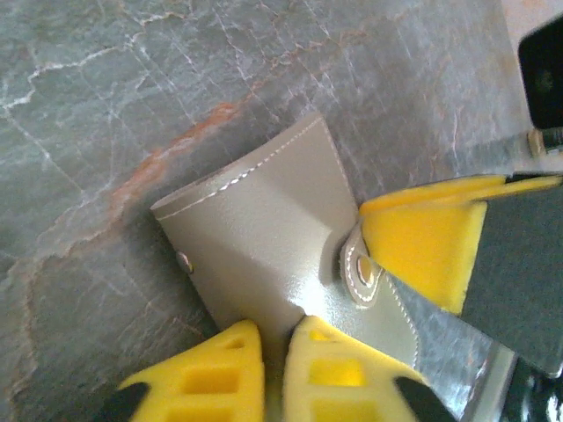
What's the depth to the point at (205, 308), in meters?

0.10 meters.

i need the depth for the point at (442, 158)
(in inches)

9 inches.

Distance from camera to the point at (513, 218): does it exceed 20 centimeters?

No.

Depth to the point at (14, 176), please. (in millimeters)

71 millimeters.

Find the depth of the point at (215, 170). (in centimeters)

11 centimeters.

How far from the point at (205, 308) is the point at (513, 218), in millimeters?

90 millimeters.

